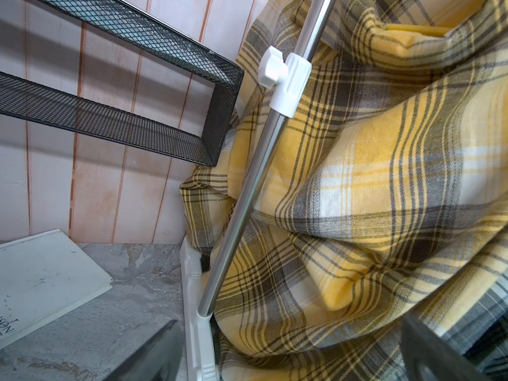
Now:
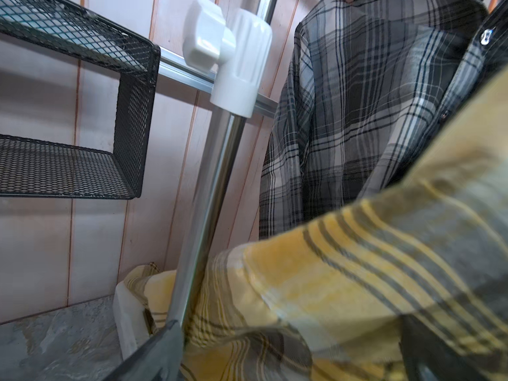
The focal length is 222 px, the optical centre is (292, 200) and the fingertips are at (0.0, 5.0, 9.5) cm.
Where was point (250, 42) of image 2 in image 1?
[296, 72]
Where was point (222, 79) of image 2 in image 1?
[276, 93]
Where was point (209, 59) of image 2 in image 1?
[271, 81]
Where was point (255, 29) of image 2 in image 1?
[300, 65]
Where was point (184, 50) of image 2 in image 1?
[259, 76]
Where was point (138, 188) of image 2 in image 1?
[216, 159]
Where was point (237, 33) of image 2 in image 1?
[289, 67]
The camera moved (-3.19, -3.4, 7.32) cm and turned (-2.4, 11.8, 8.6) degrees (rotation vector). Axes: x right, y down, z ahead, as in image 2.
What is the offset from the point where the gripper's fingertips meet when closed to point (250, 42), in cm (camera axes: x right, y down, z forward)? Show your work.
Same point in image 1: (296, 72)
Lens distortion: small, but non-square pixels can throw off triangulation
Depth by eye ≈ 12.6 cm
Right of the camera ≈ -2.4 cm
Down from the camera ≈ -8.5 cm
Offset = (right, down, depth) - fingertips = (-2.4, -8.5, 12.6) - (0.0, 5.0, 9.5) = (-2.4, -13.5, 3.1) cm
If I closed now, would that point be between the fingertips? no
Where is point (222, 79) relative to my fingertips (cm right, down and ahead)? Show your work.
Same point in image 1: (276, 93)
Lens distortion: small, but non-square pixels can throw off triangulation
Depth by eye ≈ 13.1 cm
Right of the camera ≈ -4.1 cm
Down from the camera ≈ -6.7 cm
Offset = (right, down, depth) - fingertips = (-4.1, -6.7, 13.1) - (0.0, 5.0, 9.5) = (-4.1, -11.7, 3.6) cm
If I closed now, would that point be between the fingertips? no
